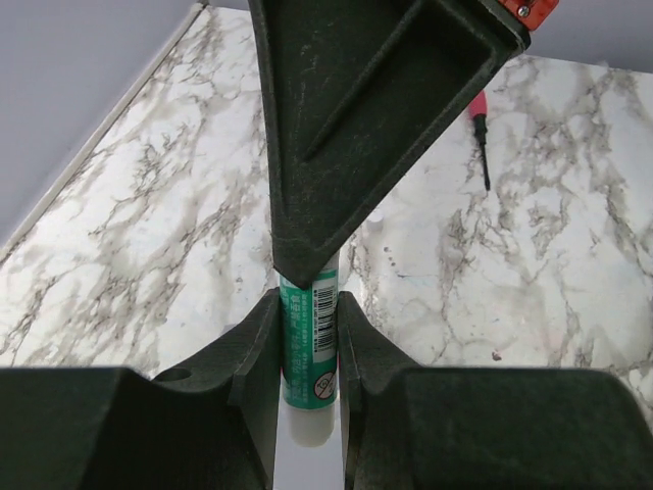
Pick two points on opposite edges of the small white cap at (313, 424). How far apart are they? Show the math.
Actual size ≈ 1.5 cm
Edges: (289, 426), (332, 424)
Apparent size = √((332 - 289)² + (426 - 424)²) = 43 px
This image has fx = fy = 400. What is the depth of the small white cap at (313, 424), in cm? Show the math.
Depth = focal length × actual size / apparent size = 400 × 1.5 / 43 = 14.0 cm
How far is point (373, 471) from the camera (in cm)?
6.0
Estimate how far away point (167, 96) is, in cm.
59.7
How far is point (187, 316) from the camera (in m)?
0.43
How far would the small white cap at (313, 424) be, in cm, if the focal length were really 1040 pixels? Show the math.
Depth = focal length × actual size / apparent size = 1040 × 1.5 / 43 = 36.3 cm
